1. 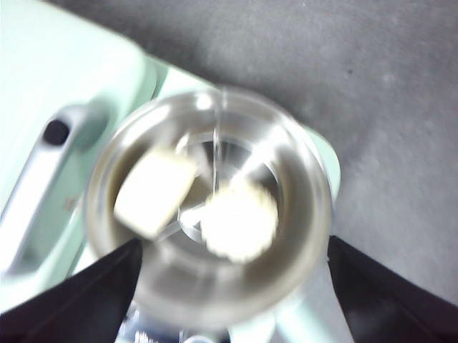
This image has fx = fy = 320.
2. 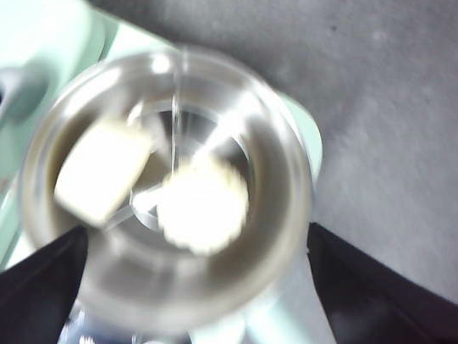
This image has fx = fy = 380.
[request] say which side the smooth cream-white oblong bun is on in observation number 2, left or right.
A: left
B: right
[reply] A
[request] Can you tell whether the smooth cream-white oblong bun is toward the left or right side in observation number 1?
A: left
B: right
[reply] A
